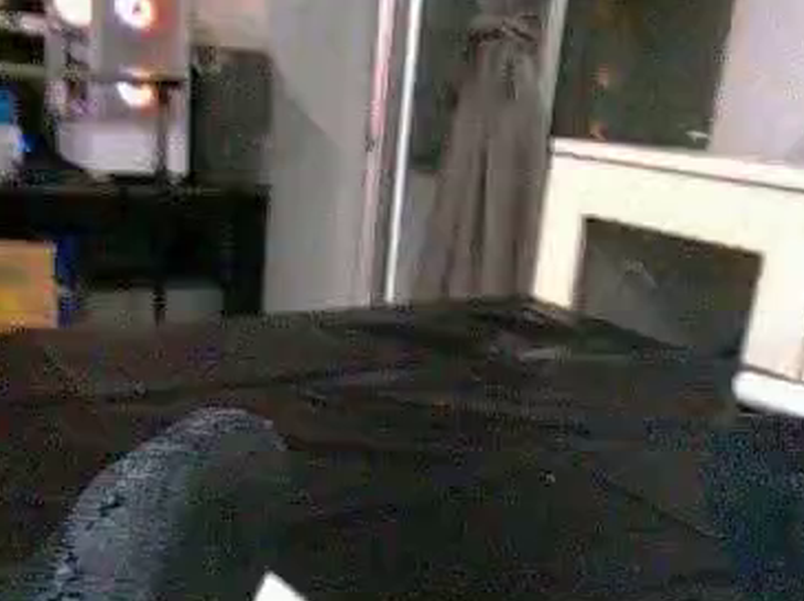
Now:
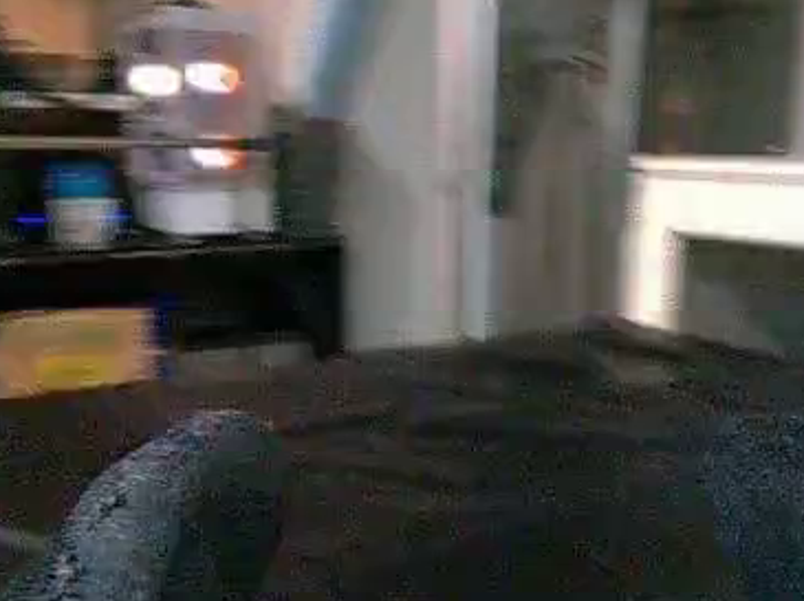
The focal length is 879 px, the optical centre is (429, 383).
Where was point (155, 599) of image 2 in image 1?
on the gripper
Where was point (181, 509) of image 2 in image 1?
on the gripper
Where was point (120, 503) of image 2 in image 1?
on the gripper
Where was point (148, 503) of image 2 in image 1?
on the gripper
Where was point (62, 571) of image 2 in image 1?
on the gripper
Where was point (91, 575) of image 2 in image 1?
on the gripper
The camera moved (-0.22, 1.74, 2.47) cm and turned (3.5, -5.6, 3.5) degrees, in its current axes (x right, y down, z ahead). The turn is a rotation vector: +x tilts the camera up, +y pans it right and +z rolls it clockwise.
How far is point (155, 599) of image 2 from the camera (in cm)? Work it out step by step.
In image 1: it moves with the camera, so can't triangulate
Estimated depth ~ 7.2 cm
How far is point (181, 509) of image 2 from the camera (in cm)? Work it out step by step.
In image 1: it moves with the camera, so can't triangulate
Estimated depth ~ 7.9 cm
